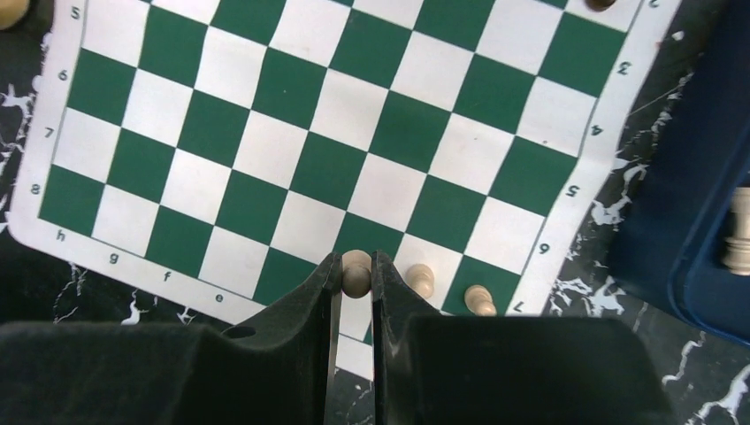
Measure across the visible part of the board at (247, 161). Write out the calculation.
Physical size ≈ 35.5 cm
Opposite edges: (22, 161), (612, 161)
Apparent size = 612 − 22 = 590 px
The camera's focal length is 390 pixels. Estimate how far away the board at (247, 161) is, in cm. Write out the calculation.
Distance = focal length × physical size ÷ apparent size = 390 × 35.5 ÷ 590 = 23.5 cm
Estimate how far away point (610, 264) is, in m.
0.220
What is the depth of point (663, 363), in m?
0.228
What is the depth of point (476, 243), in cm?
22.6
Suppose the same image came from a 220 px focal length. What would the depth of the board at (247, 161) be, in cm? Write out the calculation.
Distance = focal length × physical size ÷ apparent size = 220 × 35.5 ÷ 590 = 13.2 cm
